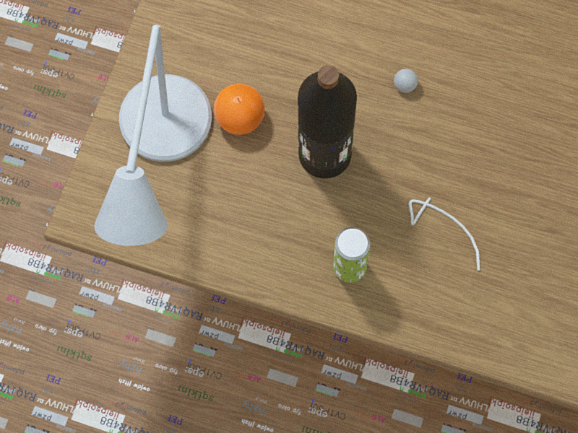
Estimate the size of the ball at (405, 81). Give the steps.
Physical span ≈ 3.8 cm
Edges: (405, 68), (405, 92)
Span in pixels = 92 - 68 = 24 px
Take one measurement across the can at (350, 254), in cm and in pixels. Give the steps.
Physical span ≈ 5.0 cm
Edges: (334, 253), (367, 256)
Span in pixels = √((367 - 334)² + (256 - 253)²) = 33 px
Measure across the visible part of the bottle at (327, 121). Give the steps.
Physical span ≈ 8.6 cm
Edges: (298, 121), (354, 121)
Span in pixels = 354 - 298 = 56 px
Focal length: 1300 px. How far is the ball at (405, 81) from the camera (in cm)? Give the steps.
Distance from the camera = focal length × physical span / span in pixels = 1300 × 3.8 / 24 = 205.8 cm
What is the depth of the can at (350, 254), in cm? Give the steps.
Distance from the camera = focal length × physical span / span in pixels = 1300 × 5.0 / 33 = 197.0 cm
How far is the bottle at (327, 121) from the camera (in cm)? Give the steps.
Distance from the camera = focal length × physical span / span in pixels = 1300 × 8.6 / 56 = 199.6 cm
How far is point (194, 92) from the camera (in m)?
2.165
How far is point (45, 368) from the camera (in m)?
2.708
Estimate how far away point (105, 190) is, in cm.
213.1
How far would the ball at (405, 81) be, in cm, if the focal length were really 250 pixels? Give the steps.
Distance from the camera = focal length × physical span / span in pixels = 250 × 3.8 / 24 = 39.6 cm
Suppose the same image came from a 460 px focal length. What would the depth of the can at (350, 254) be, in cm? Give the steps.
Distance from the camera = focal length × physical span / span in pixels = 460 × 5.0 / 33 = 69.7 cm
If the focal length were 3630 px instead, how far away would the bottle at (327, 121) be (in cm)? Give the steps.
Distance from the camera = focal length × physical span / span in pixels = 3630 × 8.6 / 56 = 557.5 cm
